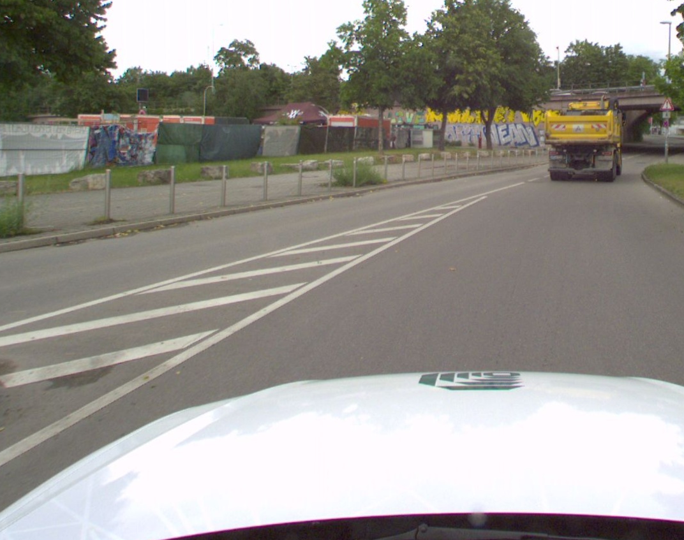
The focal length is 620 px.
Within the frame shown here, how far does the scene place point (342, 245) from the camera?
369 inches

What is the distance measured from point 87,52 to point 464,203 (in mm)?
11109

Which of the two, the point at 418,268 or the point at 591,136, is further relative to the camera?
the point at 591,136

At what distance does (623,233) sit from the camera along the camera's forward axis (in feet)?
31.7

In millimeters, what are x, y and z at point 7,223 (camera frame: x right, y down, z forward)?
(-4707, -773, 10145)

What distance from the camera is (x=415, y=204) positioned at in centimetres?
1502

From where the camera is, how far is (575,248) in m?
8.47

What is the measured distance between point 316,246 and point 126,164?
65.3 feet

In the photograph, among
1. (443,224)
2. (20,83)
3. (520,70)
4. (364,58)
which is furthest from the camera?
(520,70)

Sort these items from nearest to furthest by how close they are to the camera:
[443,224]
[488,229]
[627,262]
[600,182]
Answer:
1. [627,262]
2. [488,229]
3. [443,224]
4. [600,182]

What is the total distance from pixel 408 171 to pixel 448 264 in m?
20.8

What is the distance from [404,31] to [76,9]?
21309 mm

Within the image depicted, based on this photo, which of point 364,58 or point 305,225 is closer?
point 305,225

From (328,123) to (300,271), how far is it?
131 ft

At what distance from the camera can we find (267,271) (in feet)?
25.3

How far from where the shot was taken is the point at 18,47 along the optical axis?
54.6ft

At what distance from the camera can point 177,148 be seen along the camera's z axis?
2898cm

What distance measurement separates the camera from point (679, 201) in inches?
545

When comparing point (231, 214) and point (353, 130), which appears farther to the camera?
point (353, 130)

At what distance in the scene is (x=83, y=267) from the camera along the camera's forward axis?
8.35 metres

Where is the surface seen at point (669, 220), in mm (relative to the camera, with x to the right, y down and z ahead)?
(6278, -815, 11030)

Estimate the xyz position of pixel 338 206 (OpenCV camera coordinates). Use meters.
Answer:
(0.00, -1.50, 14.92)

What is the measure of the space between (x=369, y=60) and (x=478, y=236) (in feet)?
89.8
